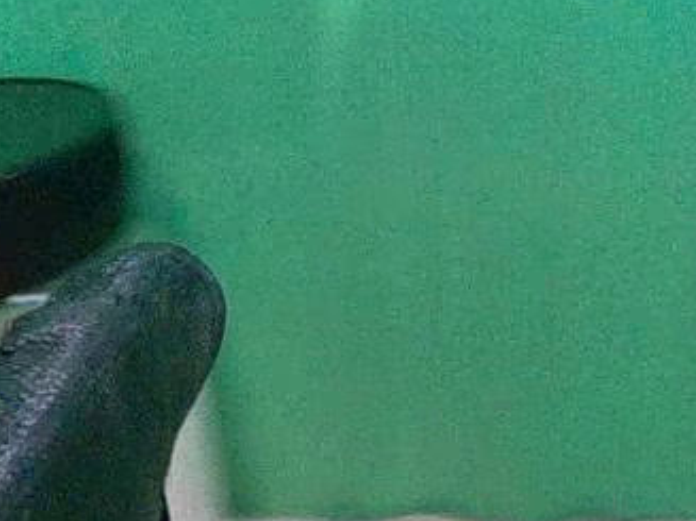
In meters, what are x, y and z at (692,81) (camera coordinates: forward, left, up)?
(0.215, -0.089, 0.046)

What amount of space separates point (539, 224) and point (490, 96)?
39 millimetres

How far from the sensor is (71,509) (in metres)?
0.07

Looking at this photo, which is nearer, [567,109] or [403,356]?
[567,109]

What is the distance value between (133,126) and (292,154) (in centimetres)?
4.4

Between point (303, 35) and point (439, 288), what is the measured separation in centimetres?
8.0

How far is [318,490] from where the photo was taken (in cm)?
28.5

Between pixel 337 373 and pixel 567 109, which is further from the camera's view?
pixel 337 373

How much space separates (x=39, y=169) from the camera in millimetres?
160

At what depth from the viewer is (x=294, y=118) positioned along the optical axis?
0.764 feet

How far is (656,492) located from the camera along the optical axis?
27.3 centimetres

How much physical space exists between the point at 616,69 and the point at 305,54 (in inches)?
3.16

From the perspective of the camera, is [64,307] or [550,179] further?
[550,179]

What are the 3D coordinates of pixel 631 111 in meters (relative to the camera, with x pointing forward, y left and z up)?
(0.221, -0.074, 0.039)

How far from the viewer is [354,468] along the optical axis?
28.0cm

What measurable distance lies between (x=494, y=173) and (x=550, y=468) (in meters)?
0.10

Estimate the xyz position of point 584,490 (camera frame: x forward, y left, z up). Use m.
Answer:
(0.275, -0.075, -0.073)

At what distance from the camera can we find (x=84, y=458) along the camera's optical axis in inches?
2.70

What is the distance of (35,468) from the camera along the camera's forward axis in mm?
64

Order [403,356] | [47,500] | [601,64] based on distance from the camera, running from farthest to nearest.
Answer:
[403,356]
[601,64]
[47,500]

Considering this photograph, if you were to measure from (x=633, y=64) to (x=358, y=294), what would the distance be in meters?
0.10

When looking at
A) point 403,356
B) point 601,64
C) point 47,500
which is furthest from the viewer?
point 403,356

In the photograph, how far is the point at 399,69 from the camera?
22.4 centimetres
